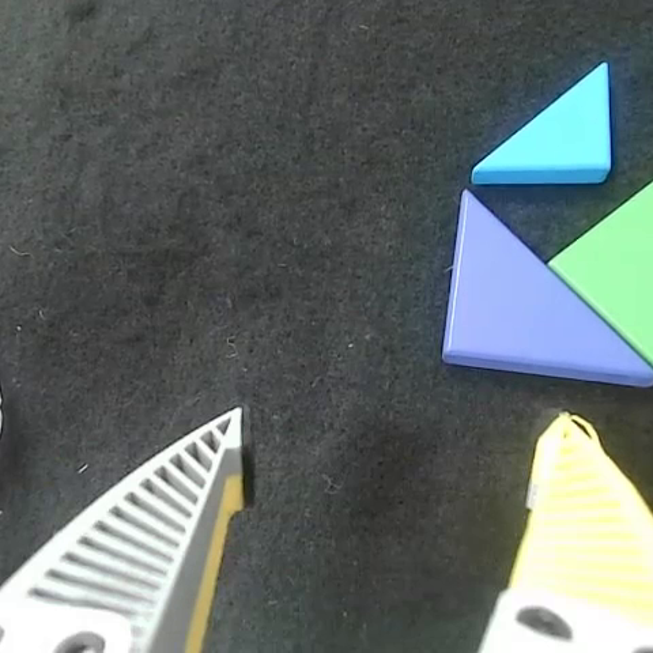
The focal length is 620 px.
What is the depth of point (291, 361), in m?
0.166
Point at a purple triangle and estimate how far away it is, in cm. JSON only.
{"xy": [512, 320], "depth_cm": 14.7}
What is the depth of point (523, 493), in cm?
14.3
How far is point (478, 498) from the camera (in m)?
0.144
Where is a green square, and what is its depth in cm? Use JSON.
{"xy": [648, 272], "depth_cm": 14.3}
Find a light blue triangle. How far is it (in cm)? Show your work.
Pixel: (559, 136)
Edge pixels: (535, 117), (588, 183)
Span in the image = √((588 − 535)² + (183 − 117)²) = 85 px
Real span ≈ 2.2 cm
Distance = focal length × real span / span in the image = 620 × 2.2 / 85 = 16.0 cm
